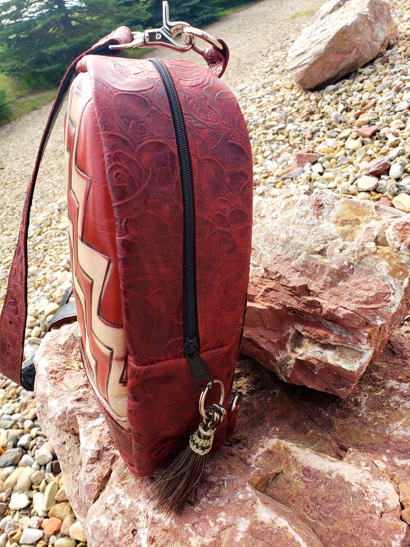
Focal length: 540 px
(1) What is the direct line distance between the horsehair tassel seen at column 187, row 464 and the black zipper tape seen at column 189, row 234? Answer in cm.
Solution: Roughly 18.7 centimetres
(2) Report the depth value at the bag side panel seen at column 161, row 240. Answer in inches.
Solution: Roughly 14.3 inches
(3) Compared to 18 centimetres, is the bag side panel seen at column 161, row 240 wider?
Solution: No
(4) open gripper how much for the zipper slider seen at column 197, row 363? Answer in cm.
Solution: Roughly 1.1 centimetres
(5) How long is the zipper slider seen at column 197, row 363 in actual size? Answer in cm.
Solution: Roughly 4.0 centimetres
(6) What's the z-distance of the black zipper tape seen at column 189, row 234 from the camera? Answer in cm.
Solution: Roughly 37.0 centimetres
